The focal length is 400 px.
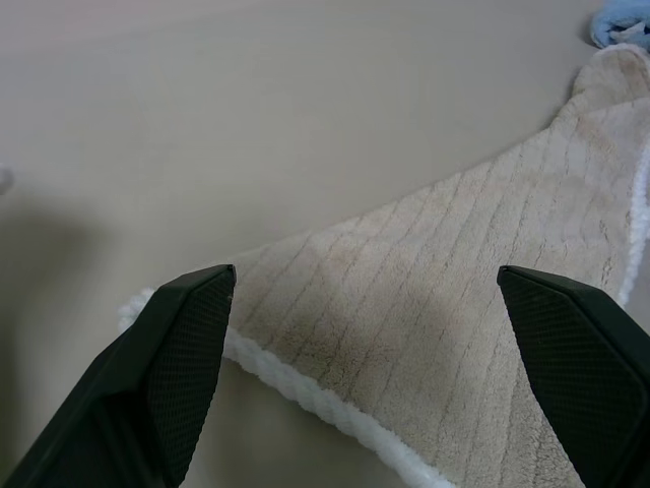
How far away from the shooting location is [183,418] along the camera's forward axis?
69 millimetres

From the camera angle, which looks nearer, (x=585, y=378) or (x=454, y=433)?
(x=585, y=378)

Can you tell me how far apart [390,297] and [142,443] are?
11.4 centimetres

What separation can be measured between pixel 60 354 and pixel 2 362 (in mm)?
19

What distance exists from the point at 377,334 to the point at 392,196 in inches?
3.53

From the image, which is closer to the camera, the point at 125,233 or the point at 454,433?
the point at 454,433

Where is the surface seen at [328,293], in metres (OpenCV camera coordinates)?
(0.002, 0.019, 0.159)

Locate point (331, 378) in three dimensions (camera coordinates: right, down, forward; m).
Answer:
(0.002, 0.047, 0.141)

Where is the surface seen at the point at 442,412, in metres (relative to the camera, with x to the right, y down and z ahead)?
(0.041, 0.059, 0.140)

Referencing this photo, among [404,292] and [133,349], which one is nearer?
[133,349]

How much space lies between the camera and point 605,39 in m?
0.395

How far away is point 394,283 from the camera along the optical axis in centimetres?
16.6

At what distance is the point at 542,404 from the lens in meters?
0.084

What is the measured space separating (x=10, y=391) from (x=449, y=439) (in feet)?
0.497

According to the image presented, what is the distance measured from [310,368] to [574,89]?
0.317 meters

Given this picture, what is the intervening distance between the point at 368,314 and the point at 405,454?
0.164 feet

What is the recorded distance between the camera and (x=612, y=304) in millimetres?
73

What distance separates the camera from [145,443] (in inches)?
2.43

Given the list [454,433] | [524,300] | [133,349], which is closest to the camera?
[133,349]

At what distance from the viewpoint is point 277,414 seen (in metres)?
0.134

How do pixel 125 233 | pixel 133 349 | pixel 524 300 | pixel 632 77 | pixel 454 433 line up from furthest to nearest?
pixel 632 77 → pixel 125 233 → pixel 454 433 → pixel 524 300 → pixel 133 349

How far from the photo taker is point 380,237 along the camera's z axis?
7.24 inches

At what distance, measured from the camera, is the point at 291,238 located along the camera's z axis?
0.175 meters
